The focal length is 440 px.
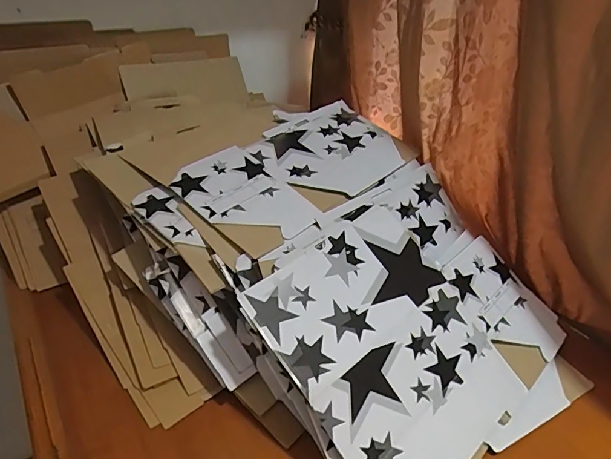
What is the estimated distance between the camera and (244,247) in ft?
1.865

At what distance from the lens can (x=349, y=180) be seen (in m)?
0.694

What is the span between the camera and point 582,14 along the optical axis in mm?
538

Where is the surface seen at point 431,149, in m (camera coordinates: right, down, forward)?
(0.222, -0.142, 0.778)

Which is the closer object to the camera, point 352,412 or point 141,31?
point 352,412

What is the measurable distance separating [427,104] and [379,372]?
0.446 meters

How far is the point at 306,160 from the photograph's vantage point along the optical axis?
713 mm

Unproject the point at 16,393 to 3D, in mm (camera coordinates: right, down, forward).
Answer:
(-706, 401, 1071)

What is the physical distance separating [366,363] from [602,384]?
1.261 feet

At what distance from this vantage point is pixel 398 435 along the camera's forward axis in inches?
19.97

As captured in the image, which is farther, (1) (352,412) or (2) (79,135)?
(2) (79,135)

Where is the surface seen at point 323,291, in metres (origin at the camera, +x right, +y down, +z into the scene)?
(0.022, 0.078, 0.553)

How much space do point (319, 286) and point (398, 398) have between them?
164 mm

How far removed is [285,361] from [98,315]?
34.7 centimetres

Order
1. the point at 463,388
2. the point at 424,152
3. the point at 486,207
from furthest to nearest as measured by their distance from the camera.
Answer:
the point at 486,207 > the point at 424,152 > the point at 463,388

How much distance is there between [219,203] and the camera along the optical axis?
0.610 m

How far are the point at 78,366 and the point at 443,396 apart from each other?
517 millimetres

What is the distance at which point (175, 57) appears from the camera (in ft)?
2.943

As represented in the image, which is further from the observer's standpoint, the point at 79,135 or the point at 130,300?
the point at 79,135

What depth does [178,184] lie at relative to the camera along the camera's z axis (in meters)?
0.626

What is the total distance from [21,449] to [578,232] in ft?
4.543

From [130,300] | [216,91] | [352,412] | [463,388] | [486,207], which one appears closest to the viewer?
[352,412]

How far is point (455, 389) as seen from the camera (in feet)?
1.848
